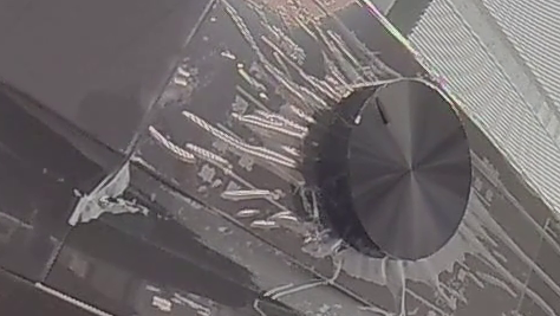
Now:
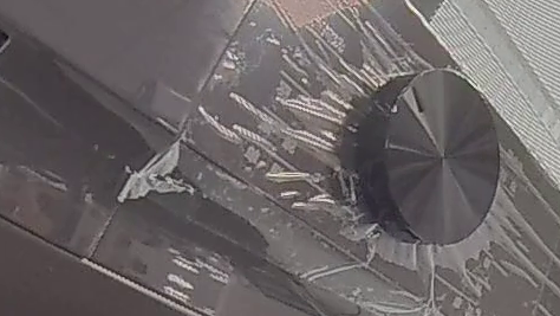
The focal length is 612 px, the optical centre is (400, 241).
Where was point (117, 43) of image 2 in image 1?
[62, 63]
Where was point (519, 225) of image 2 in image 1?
[495, 234]
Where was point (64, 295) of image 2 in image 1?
out of view
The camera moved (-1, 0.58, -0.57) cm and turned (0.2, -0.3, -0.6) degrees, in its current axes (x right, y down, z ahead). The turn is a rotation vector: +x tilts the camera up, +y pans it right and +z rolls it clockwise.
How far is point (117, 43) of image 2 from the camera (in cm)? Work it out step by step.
Match in image 1: (62, 63)
Lens distortion: too large to triangulate
Estimated depth ≈ 13.4 cm
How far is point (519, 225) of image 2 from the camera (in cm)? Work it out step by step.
Match in image 1: (495, 234)
Lens distortion: small
With the camera's turn undone = (495, 234) rotated by (-0.2, 0.3, 0.6) degrees = (498, 237)
Shift in x = 498 − 519 = -21 px
Pixels from centre = 498 − 400 = 98 px
Depth = (focal length × move right − pixels from centre × move ahead) ÷ shift = (612 × (-1) − 98 × (-0.57)) ÷ (-21) = (-612 − (-55.86)) ÷ (-21) = -556.14 ÷ (-21) = 26.5 cm
